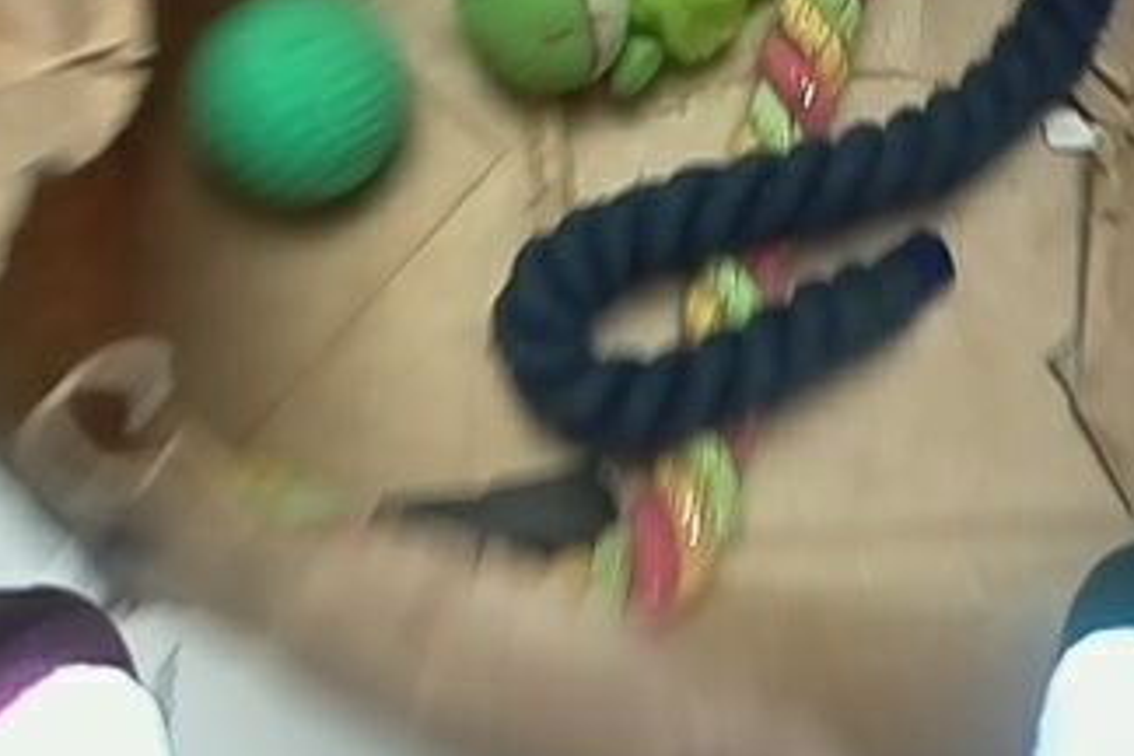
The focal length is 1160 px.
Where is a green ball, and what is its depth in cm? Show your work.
Position in the image: (295, 92)
Edge pixels: (187, 98), (404, 98)
Size in the image = 404 - 187 = 217 px
Real size ≈ 4.0 cm
Distance = focal length · real size / size in the image = 1160 · 4.0 / 217 = 21.4 cm
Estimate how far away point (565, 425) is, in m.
0.21
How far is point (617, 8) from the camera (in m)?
0.21
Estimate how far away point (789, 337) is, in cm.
20.8
